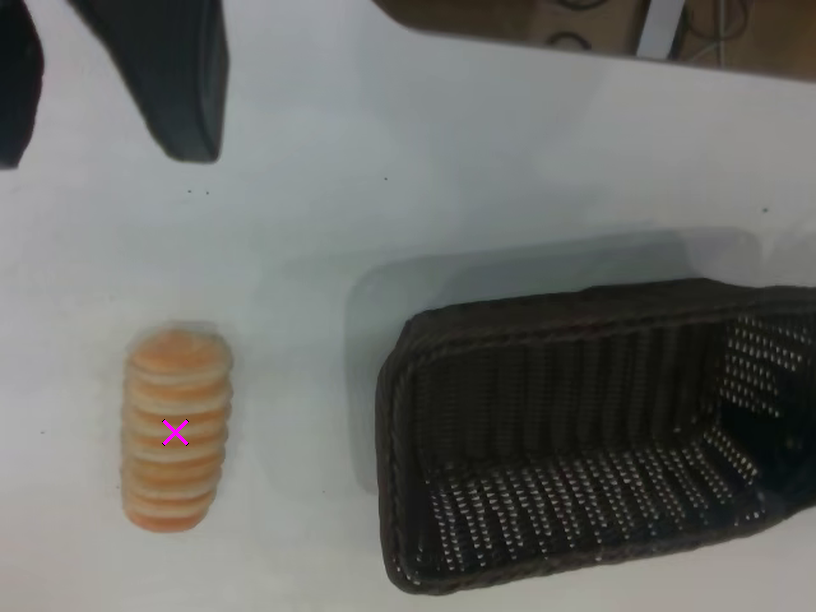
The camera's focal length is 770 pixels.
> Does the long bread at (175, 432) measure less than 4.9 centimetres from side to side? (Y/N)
N
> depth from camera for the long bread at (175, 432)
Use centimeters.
47.4 centimetres
